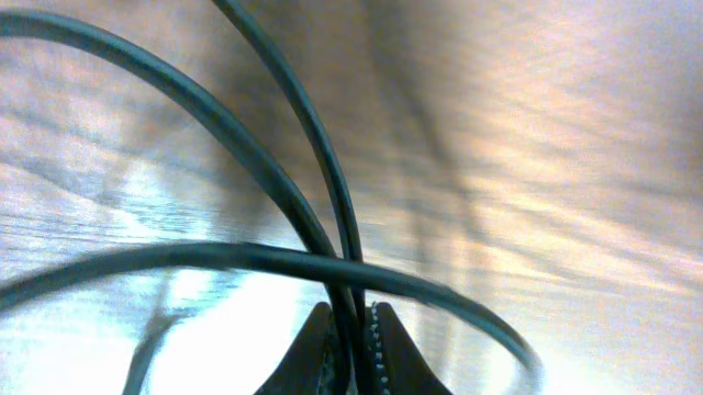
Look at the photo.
3D dist the spot at (528, 256) to the spot at (534, 339)	4.7 cm
deeper object, the spot at (528, 256) vs the spot at (103, 300)	The spot at (528, 256)
the spot at (70, 61) vs the spot at (534, 339) closest	The spot at (70, 61)
